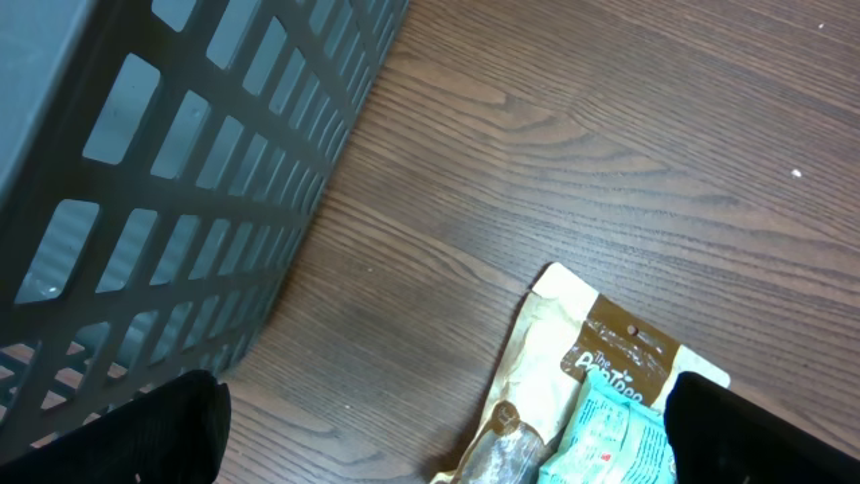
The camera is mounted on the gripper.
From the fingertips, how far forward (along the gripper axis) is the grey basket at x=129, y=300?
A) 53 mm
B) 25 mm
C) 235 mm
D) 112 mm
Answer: A
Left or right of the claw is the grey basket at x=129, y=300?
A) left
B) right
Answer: A
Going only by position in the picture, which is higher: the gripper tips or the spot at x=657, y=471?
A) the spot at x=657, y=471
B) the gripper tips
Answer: B
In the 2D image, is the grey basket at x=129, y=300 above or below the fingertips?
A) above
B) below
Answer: A
